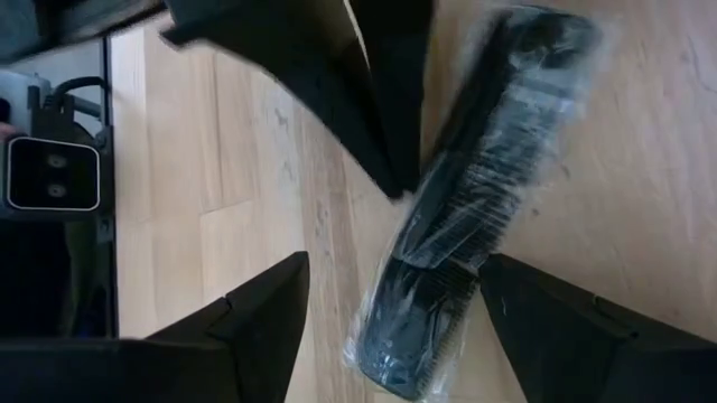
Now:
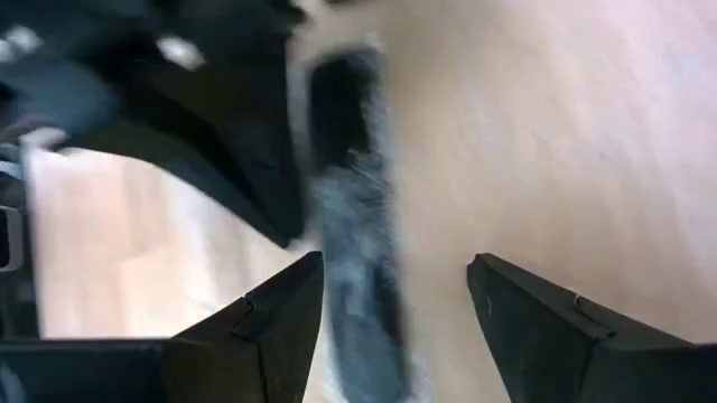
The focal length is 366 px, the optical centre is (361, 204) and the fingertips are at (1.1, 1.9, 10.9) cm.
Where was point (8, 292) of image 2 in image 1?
[86, 231]
